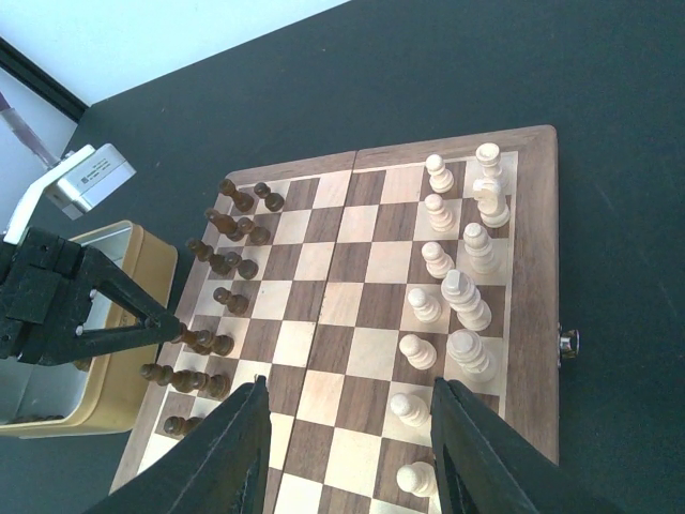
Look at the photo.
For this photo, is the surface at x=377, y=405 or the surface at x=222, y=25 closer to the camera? The surface at x=377, y=405
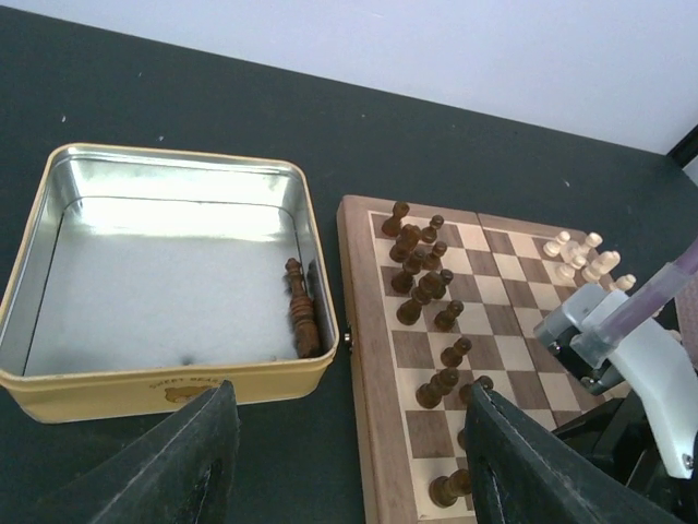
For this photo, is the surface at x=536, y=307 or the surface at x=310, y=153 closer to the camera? The surface at x=536, y=307
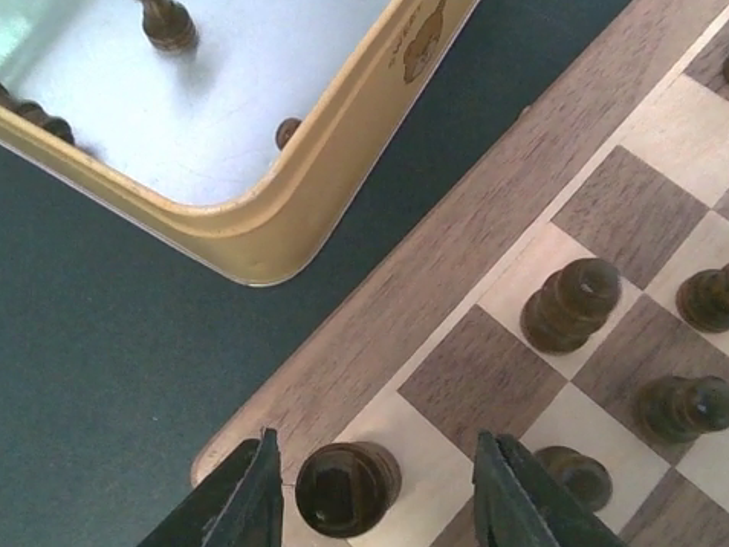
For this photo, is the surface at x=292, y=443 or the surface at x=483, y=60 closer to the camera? The surface at x=292, y=443
